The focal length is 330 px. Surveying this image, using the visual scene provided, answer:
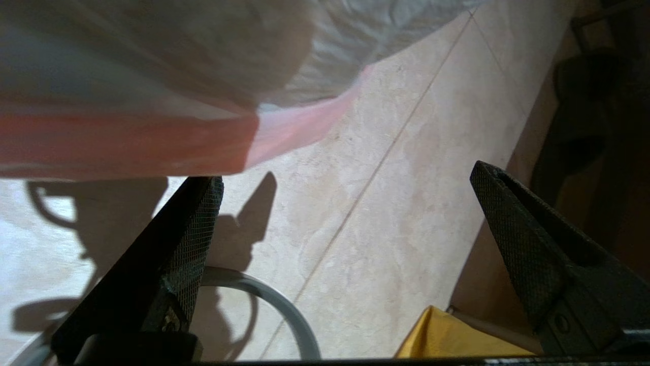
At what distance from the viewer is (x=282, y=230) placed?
0.32 meters

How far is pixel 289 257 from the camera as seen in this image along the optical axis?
32.8 cm

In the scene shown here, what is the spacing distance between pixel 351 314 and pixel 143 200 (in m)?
0.25

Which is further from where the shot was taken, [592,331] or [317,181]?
[317,181]

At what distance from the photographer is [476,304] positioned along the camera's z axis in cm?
49.9

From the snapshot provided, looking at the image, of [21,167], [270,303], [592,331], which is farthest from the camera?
[270,303]

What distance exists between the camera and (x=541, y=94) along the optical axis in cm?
63.7

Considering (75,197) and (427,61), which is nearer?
(75,197)

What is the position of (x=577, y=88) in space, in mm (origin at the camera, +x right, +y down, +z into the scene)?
(511, -191, 653)

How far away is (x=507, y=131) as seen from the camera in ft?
1.84

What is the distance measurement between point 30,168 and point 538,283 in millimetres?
279

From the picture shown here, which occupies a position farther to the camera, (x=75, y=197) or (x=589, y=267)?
(x=75, y=197)

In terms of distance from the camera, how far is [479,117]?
51.3 cm

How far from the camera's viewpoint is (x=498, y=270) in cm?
53.7

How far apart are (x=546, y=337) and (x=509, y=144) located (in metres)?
0.56

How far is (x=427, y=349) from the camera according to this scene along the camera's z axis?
396mm

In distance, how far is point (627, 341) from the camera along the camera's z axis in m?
0.06

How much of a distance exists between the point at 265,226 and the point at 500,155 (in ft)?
1.43

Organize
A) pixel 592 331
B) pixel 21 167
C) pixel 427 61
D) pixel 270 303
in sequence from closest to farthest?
pixel 592 331
pixel 21 167
pixel 270 303
pixel 427 61

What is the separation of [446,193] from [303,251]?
0.789 ft

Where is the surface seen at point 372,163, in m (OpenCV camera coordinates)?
(0.057, -0.023, 0.389)

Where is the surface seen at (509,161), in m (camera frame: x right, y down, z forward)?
(0.320, -0.039, 0.564)

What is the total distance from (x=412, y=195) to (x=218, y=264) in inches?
10.06
